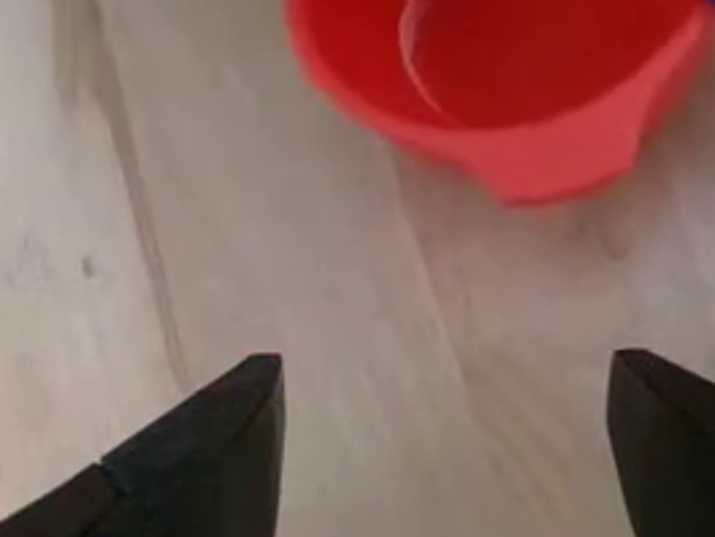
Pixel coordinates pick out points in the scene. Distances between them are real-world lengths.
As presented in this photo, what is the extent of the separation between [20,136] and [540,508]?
0.12m

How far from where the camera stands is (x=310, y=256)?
0.15m

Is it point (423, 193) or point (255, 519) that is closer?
point (255, 519)

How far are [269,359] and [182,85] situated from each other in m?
0.07

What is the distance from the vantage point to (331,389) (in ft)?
0.47

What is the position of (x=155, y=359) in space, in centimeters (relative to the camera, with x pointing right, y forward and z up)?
(-3.5, 15.5, -1.6)

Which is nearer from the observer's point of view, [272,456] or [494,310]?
[272,456]

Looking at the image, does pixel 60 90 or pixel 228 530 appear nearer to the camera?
pixel 228 530

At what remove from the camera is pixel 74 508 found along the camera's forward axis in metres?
0.07

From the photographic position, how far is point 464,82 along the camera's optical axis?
13.9 cm

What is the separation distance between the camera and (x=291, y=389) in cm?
14.6

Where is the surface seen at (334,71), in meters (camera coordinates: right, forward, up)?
(-0.003, 0.118, 0.026)

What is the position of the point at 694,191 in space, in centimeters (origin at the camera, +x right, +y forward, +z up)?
(4.9, 12.8, 1.1)

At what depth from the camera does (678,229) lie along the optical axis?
0.419 ft

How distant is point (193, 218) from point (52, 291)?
3.2cm

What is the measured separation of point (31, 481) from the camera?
0.528ft

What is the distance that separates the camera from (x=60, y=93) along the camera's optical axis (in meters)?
0.17

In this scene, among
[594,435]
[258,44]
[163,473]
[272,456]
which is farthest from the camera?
[258,44]

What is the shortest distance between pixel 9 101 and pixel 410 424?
0.341 ft

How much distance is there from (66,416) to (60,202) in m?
0.04

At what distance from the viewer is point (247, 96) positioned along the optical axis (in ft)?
0.51

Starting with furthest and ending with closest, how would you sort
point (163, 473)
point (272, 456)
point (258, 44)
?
point (258, 44) → point (272, 456) → point (163, 473)

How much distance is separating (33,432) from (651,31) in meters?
0.13
